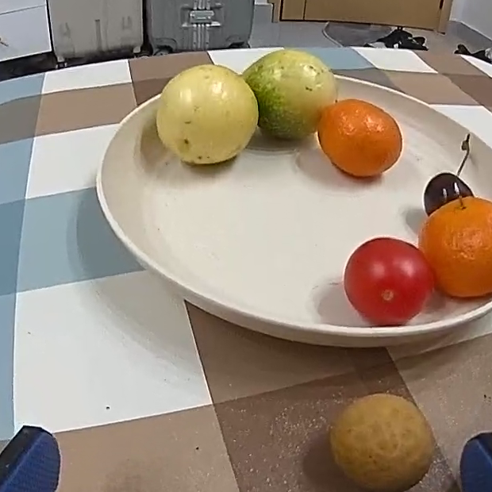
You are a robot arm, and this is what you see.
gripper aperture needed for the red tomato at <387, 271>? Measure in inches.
1.5

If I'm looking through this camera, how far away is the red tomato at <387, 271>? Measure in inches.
7.6

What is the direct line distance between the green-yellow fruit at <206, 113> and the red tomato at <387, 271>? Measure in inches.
5.2

